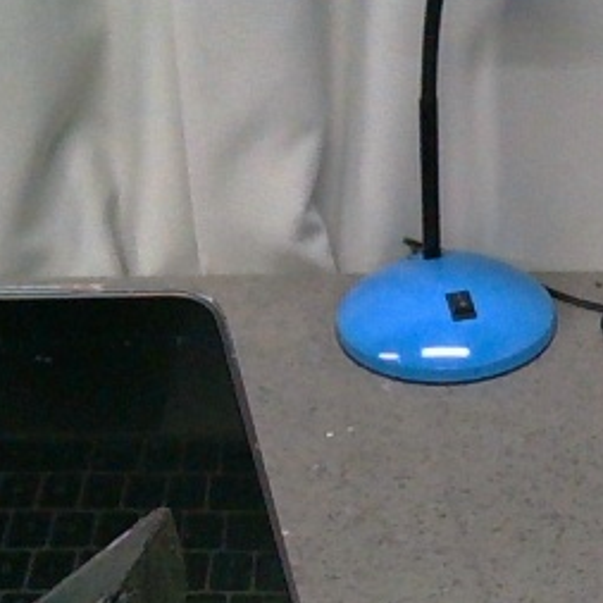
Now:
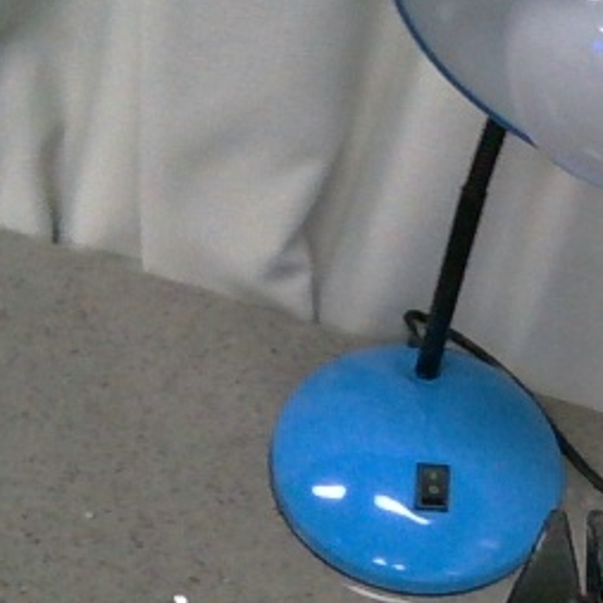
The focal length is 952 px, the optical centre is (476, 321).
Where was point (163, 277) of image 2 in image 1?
[218, 273]
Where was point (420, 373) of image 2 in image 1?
[427, 257]
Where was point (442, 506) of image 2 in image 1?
[473, 314]
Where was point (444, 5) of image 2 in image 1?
out of view
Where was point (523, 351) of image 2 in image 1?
[496, 236]
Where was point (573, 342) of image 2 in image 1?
[529, 215]
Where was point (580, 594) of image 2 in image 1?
on the gripper
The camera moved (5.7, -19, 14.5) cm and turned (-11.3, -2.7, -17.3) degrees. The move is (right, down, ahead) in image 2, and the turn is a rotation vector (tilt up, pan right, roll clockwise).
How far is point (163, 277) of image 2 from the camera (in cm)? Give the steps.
Same point in image 1: (218, 273)
Lens distortion: small
With the camera's turn undone = (218, 273) rotated by (11.3, 2.7, 17.3) degrees = (312, 14)
Parallax in y = 14 − 277 = -263 px
Pixels from centre = 14 − 321 = -307 px
Depth = (focal length × move down − pixels from centre × move ahead) / parallax = (952 × (-19) − (-307) × 14.5) / (-263) = (-18088 − (-4451.5)) / (-263) = -13636.5 / (-263) = 51.8 cm
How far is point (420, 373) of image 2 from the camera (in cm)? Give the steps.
Same point in image 1: (427, 257)
Lens distortion: small
With the camera's turn undone = (427, 257) rotated by (11.3, 2.7, 17.3) degrees = (521, 61)
Parallax in y = 61 − 373 = -312 px
Pixels from centre = 61 − 321 = -260 px
Depth = (focal length × move down − pixels from centre × move ahead) / parallax = (952 × (-19) − (-260) × 14.5) / (-312) = (-18088 − (-3770)) / (-312) = -14318 / (-312) = 45.9 cm
